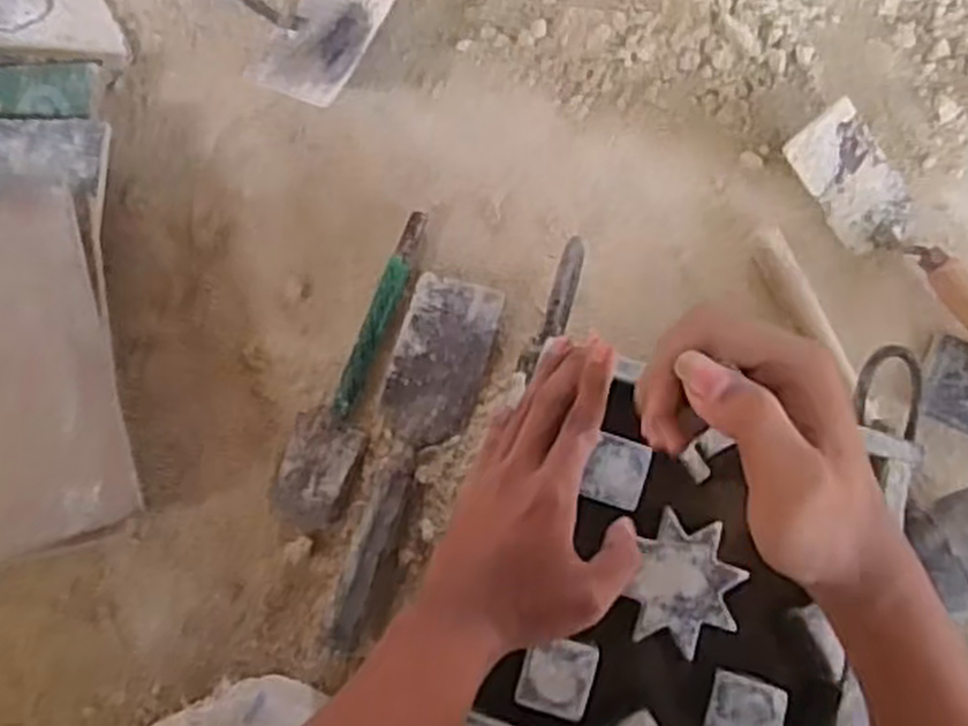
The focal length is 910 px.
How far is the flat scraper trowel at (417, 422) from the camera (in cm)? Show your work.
Edges: (468, 282), (342, 654)
Physical size: about 28.3 cm
Size in pixels = sqrt((468 - 342)^2 + (654 - 282)^2) = 393 px
Depth = focal length * physical size / size in pixels = 910 * 28.3 / 393 = 65.5 cm
